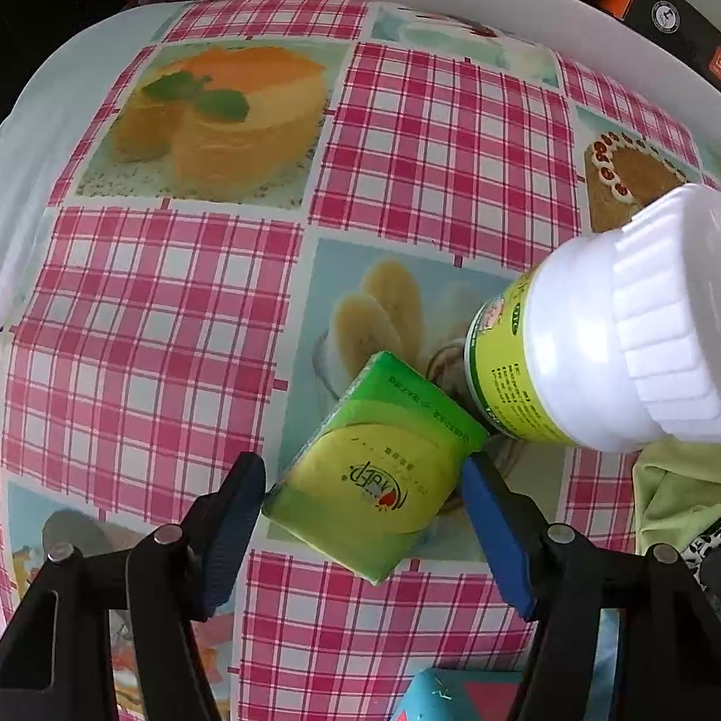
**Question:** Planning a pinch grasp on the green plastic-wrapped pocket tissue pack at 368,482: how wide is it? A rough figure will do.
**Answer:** 63mm

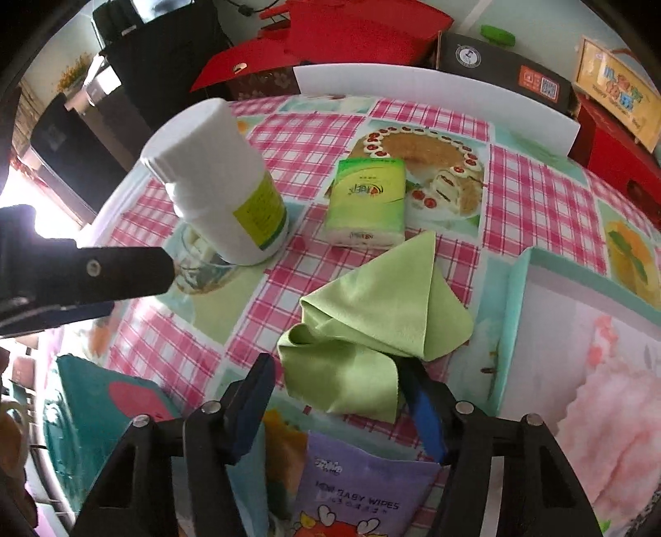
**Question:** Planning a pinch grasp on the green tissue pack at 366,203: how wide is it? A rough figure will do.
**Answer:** 46mm

